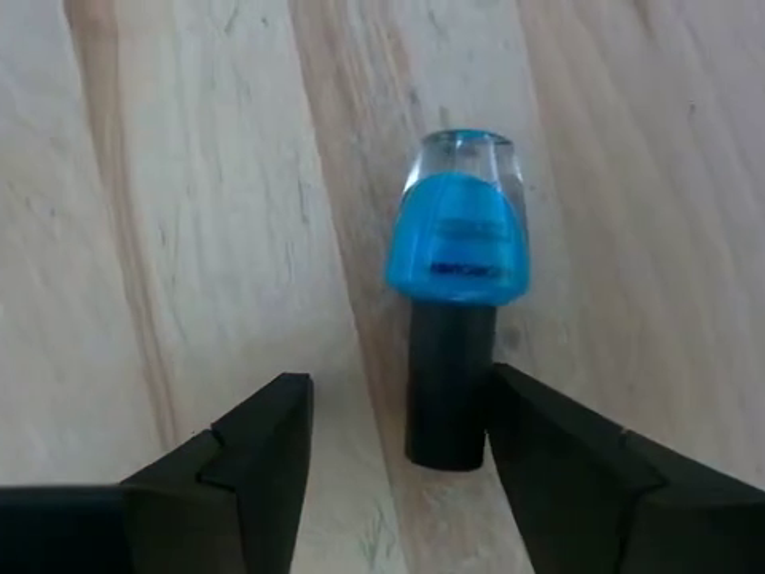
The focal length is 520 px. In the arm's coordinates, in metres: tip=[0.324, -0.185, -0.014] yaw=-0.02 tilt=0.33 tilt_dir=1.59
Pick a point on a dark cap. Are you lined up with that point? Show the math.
Dark cap: at (451, 401)
Where the gripper would land: (399, 382)
Offset right in the picture ≈ 0.009 m
Offset up in the picture ≈ -0.001 m
Picture right, in the arm's axes = (cos(yaw), sin(yaw)) = (cos(-0.02), sin(-0.02)) = (1.000, -0.020)
Picture up, in the arm's axes = (-sin(yaw), cos(yaw)) = (0.020, 1.000)
Move = offset right × picture right + offset up × picture up = 0.009 × (1.000, -0.020) + (-0.001) × (0.020, 1.000) = (0.009, -0.001) m
Goal = tip + move = (0.324, -0.185) + (0.009, -0.001) = (0.333, -0.186) m
Distance to move = √(0.009² + (-0.001)²) = 0.009 m
Lined up (within 0.02 m)? 0.009 < 0.02, so yes
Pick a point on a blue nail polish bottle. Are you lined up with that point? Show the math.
Blue nail polish bottle: at (459, 239)
Where the gripper would land: (399, 382)
Offset right in the picture ≈ 0.009 m
Offset up in the picture ≈ 0.029 m
Picture right, in the arm's axes = (cos(yaw), sin(yaw)) = (cos(-0.02), sin(-0.02)) = (1.000, -0.020)
Picture up, in the arm's axes = (-sin(yaw), cos(yaw)) = (0.020, 1.000)
Move = offset right × picture right + offset up × picture up = 0.009 × (1.000, -0.020) + 0.029 × (0.020, 1.000) = (0.010, 0.029) m
Goal = tip + move = (0.324, -0.185) + (0.010, 0.029) = (0.334, -0.156) m
Distance to move = √(0.010² + 0.029²) = 0.031 m
Lined up (within 0.02 m)? 0.031 ≥ 0.02, so no
